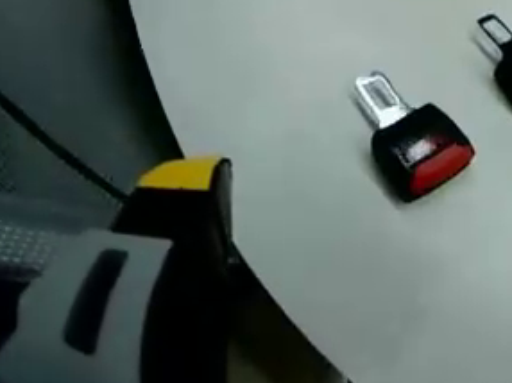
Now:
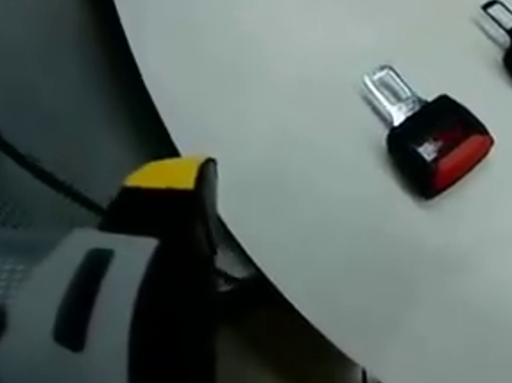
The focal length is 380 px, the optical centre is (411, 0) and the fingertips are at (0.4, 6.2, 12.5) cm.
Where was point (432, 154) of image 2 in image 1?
[412, 160]
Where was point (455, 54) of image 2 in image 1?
[447, 66]
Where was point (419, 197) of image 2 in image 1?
[398, 200]
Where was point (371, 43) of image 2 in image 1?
[368, 53]
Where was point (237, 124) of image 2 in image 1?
[236, 116]
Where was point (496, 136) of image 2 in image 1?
[478, 148]
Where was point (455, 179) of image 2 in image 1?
[435, 186]
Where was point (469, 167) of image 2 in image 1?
[450, 175]
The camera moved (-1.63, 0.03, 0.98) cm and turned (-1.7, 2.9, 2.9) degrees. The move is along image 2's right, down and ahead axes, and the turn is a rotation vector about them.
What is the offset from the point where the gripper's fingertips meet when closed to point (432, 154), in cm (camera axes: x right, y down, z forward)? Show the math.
Same point in image 1: (412, 160)
Lens distortion: small
Corrected for the turn = (412, 160) rotated by (1.7, -2.9, -2.9) degrees = (401, 147)
Parallax in x = 401 - 432 = -31 px
Pixels from centre = 401 - 411 = -10 px
Depth = (focal length * move right - pixels from centre * move ahead) / parallax = (380 * (-1.63) - (-10) * 0.98) / (-31) = (-619.4 - (-9.8)) / (-31) = -609.6 / (-31) = 19.7 cm
Right of the camera ~ 1.1 cm
Down from the camera ~ 8.5 cm
Offset = (right, down, depth) - fingertips = (1.1, 8.5, 19.7) - (0.4, 6.2, 12.5) = (0.7, 2.3, 7.2) cm
Is that point where the fingertips would close? no
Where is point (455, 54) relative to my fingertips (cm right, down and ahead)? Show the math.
Same point in image 1: (447, 66)
Lens distortion: small
Corrected for the turn = (447, 66) rotated by (1.7, -2.9, -2.9) degrees = (431, 53)
Parallax in x = 431 - 455 = -24 px
Pixels from centre = 431 - 411 = 20 px
Depth = (focal length * move right - pixels from centre * move ahead) / parallax = (380 * (-1.63) - 20 * 0.98) / (-24) = (-619.4 - 19.6) / (-24) = -639 / (-24) = 26.6 cm
Right of the camera = (x - centre x) * depth / focal length = (455 - 411) * 26.6 / 380 = 3.1 cm
Down from the camera = (y - centre y) * depth / focal length = (54 - 0) * 26.6 / 380 = 3.8 cm
Offset = (right, down, depth) - fingertips = (3.1, 3.8, 26.6) - (0.4, 6.2, 12.5) = (2.7, -2.4, 14.1) cm
Is that point where the fingertips would close? no
